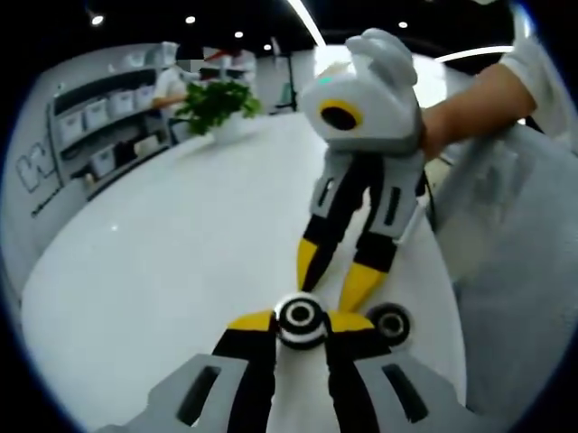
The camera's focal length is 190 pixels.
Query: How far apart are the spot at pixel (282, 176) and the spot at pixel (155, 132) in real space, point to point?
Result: ~2.84 metres.
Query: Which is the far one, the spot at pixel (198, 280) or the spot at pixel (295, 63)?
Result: The spot at pixel (295, 63).
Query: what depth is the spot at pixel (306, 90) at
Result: ~0.10 metres.
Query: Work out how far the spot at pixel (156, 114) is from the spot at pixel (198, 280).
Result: ~3.03 metres.
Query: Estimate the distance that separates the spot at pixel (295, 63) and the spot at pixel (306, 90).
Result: ~5.39 metres.
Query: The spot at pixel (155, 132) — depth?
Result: ~2.00 metres.
